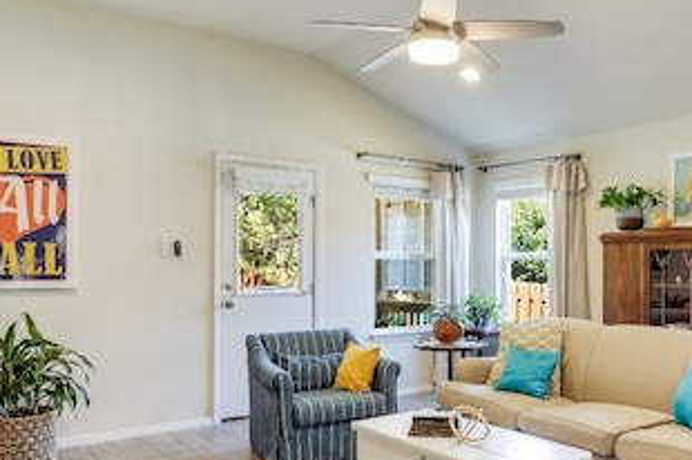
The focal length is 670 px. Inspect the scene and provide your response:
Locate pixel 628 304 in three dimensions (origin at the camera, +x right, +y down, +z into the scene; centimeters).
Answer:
(216, 57, 480)

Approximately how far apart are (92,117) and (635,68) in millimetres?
3848

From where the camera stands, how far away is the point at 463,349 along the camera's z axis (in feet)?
16.5

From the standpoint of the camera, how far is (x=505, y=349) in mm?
4307

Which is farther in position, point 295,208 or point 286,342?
point 295,208

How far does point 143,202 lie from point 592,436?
3565 millimetres

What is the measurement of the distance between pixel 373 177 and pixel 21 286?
293 centimetres

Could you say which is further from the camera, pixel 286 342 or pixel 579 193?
pixel 579 193

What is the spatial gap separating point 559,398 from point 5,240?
3.72 metres

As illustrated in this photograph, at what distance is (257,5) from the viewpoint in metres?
4.86

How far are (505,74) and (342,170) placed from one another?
1668 mm

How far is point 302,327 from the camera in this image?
18.9 feet

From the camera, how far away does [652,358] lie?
3716mm

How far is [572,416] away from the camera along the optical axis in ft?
11.3

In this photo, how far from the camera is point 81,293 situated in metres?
4.93

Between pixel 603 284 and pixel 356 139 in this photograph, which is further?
pixel 356 139

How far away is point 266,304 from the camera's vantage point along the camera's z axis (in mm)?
5629

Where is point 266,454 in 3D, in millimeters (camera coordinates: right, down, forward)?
(-470, 1396, 4167)

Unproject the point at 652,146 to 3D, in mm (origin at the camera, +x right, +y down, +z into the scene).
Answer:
(2487, -678, 5134)

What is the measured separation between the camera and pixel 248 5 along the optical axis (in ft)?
16.0

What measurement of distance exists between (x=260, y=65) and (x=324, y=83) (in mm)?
589
